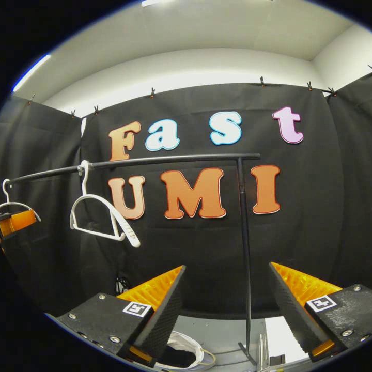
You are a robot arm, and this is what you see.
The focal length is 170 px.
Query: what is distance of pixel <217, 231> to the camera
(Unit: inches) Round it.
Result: ~38 inches
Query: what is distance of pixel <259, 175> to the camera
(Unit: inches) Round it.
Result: ~36 inches
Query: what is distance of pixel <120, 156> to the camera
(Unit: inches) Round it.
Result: ~46 inches
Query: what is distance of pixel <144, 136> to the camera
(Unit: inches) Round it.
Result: ~45 inches
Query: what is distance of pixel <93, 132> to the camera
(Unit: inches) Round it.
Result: ~49 inches
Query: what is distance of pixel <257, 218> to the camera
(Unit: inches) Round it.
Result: ~36 inches
